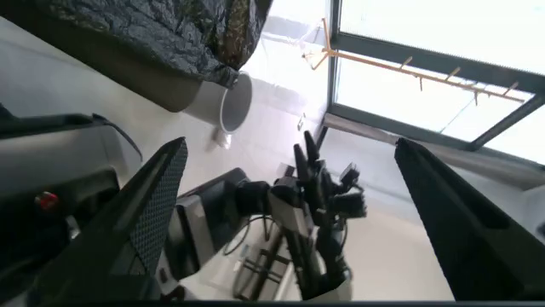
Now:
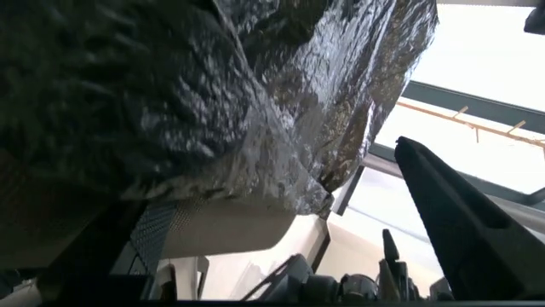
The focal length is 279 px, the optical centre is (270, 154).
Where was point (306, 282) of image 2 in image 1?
[242, 187]
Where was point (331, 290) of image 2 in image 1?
[261, 188]
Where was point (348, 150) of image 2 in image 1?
[230, 24]
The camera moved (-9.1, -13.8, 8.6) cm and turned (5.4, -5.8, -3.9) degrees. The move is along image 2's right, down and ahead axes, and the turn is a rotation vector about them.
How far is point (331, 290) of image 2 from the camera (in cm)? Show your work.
Same point in image 1: (261, 188)
Lens distortion: small
Without the rotation = (261, 188) rotated by (-5.4, 5.8, 3.9) degrees = (286, 215)
Parallax in y = 215 - 290 = -75 px
Pixels from centre = 215 - 154 = 61 px
Depth = (focal length * move down - pixels from centre * move ahead) / parallax = (279 * (-13.8) - 61 * 8.6) / (-75) = (-3850.2 - 524.6) / (-75) = -4374.8 / (-75) = 58.3 cm
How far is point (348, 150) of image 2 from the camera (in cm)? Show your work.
Same point in image 1: (230, 24)
Lens distortion: small
Without the rotation = (230, 24) rotated by (-5.4, 5.8, 3.9) degrees = (267, 54)
Parallax in y = 54 - 150 = -96 px
Pixels from centre = 54 - 154 = -100 px
Depth = (focal length * move down - pixels from centre * move ahead) / parallax = (279 * (-13.8) - (-100) * 8.6) / (-96) = (-3850.2 - (-860)) / (-96) = -2990.2 / (-96) = 31.1 cm
